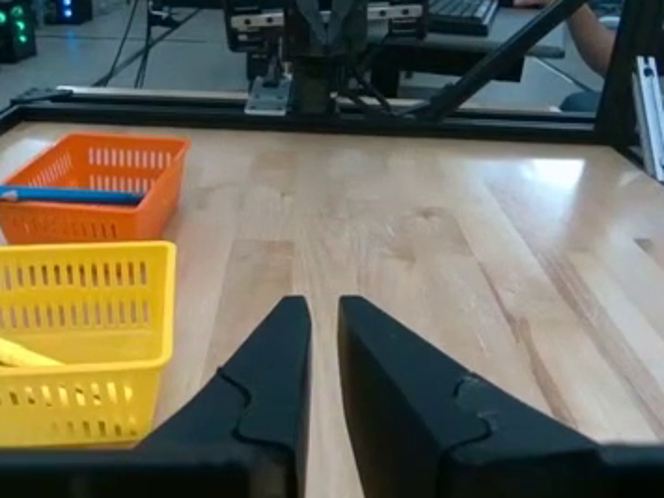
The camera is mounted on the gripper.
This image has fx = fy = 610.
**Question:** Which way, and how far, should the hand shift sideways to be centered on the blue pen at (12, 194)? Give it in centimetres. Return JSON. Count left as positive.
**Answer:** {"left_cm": 18.5}

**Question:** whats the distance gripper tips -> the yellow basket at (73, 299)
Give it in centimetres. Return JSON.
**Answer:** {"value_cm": 28.1}

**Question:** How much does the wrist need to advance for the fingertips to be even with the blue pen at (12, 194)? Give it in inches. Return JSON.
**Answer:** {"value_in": 11.4}

